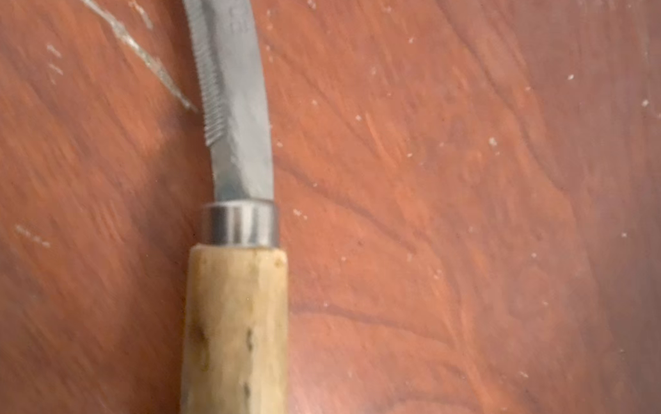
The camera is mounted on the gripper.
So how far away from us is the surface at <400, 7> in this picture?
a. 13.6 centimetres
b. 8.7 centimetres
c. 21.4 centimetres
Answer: a
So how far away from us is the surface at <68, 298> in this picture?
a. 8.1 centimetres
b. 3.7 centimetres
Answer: a
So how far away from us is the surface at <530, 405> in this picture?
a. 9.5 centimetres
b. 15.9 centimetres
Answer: b
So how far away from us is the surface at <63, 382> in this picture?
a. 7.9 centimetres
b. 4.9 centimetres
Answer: a
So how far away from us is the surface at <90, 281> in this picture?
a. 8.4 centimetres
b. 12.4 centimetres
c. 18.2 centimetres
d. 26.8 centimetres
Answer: a
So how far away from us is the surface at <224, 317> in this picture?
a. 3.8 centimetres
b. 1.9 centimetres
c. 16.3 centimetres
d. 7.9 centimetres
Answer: d
